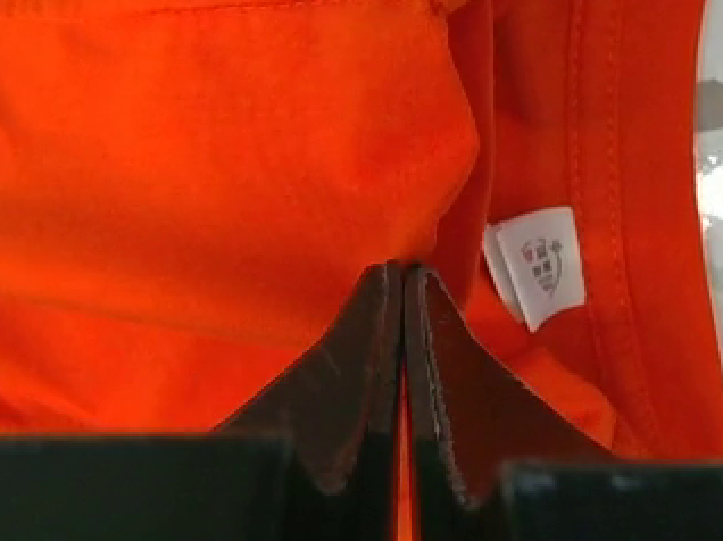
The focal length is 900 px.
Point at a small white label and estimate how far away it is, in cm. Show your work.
Pixel: (539, 262)
Endpoints: (523, 214), (549, 317)
Apparent span = sqrt((549 - 523)**2 + (317 - 214)**2) = 106 px
True span ~ 2.6 cm
Distance = focal length * true span / apparent span = 900 * 2.6 / 106 = 22.1 cm
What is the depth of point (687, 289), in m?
0.21
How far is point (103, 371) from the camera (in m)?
0.25
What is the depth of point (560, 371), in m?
0.21
